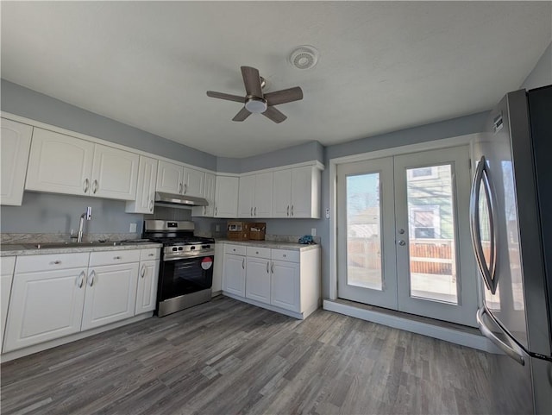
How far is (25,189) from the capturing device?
6.96ft

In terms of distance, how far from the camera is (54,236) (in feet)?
8.07

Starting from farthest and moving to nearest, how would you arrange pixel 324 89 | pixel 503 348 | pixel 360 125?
pixel 360 125 → pixel 324 89 → pixel 503 348

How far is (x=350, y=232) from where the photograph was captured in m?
3.23

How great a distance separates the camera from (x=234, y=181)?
13.7ft

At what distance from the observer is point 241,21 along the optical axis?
4.60 ft

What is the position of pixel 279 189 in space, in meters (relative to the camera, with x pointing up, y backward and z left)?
(0.30, -3.63, -0.05)

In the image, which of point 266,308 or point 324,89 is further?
point 266,308

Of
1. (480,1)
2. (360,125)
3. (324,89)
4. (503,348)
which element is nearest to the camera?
(503,348)

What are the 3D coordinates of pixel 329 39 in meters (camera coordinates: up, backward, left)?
(1.18, -1.52, -0.38)

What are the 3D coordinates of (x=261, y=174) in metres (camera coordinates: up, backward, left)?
(0.59, -3.88, 0.25)

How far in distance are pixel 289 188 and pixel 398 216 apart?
62.7 inches

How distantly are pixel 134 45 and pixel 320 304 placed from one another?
11.9 feet

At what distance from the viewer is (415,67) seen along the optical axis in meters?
1.78

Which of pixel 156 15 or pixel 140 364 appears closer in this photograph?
pixel 156 15

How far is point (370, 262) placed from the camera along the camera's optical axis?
120 inches

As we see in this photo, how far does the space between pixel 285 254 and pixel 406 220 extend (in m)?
1.64

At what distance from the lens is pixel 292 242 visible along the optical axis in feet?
11.9

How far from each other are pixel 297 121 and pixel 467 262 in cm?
257

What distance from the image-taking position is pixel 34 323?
6.28 ft

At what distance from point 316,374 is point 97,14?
3.06 m

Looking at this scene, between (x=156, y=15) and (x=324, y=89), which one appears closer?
(x=156, y=15)

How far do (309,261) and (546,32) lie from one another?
112 inches
